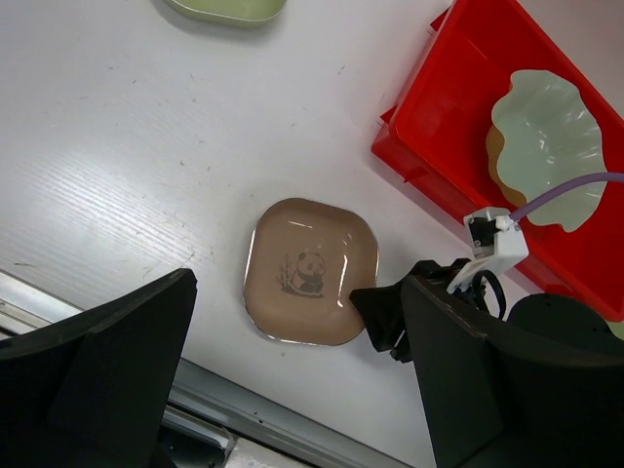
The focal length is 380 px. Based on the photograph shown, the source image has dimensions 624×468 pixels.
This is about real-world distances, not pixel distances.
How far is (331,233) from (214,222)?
0.424 ft

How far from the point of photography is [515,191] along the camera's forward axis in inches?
18.77

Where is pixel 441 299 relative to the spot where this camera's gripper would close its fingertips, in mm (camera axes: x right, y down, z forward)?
(44, 2, -38)

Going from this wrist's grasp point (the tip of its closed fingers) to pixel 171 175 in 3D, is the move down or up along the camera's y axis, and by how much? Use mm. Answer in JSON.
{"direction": "up", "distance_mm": 77}

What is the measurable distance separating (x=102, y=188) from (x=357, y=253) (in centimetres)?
26.3

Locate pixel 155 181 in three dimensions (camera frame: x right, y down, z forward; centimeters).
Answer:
(-15.0, -5.4, 36.7)

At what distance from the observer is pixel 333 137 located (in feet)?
1.48

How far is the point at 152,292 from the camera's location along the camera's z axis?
0.382ft

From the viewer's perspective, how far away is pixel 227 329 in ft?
1.25

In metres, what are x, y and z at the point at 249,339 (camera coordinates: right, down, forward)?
(-0.064, 0.104, 0.388)

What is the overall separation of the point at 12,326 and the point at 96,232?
0.10 m

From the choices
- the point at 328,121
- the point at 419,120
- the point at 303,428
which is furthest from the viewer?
the point at 419,120

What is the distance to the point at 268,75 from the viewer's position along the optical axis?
16.75 inches

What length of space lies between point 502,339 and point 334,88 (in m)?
0.43

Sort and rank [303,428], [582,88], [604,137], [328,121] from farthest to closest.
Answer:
[604,137]
[582,88]
[328,121]
[303,428]

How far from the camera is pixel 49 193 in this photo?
331 mm

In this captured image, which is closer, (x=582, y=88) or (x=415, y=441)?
(x=415, y=441)

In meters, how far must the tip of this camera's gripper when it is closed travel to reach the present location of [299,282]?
0.27

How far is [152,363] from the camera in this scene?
0.11 meters

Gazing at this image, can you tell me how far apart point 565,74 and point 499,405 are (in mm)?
625

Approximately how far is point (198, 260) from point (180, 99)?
0.535 feet

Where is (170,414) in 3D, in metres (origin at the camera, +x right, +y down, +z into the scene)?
(-0.131, 0.164, 0.351)

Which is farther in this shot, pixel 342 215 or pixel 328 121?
pixel 328 121

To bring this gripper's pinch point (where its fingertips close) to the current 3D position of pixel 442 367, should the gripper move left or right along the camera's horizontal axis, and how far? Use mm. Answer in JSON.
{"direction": "right", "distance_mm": 41}

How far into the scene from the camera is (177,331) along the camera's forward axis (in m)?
0.13

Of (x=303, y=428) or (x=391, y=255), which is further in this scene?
(x=391, y=255)

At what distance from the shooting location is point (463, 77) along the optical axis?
545 millimetres
